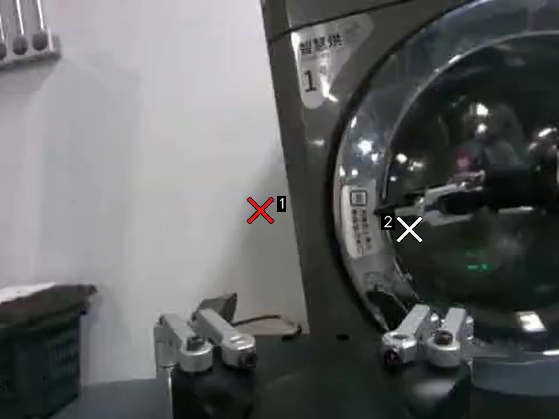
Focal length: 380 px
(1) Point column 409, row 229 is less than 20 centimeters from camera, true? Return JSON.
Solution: {"estimate": false}
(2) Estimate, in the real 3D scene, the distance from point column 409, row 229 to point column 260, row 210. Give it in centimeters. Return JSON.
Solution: {"estimate_cm": 90.1}
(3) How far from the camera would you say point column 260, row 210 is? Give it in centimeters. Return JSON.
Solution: {"estimate_cm": 138.7}
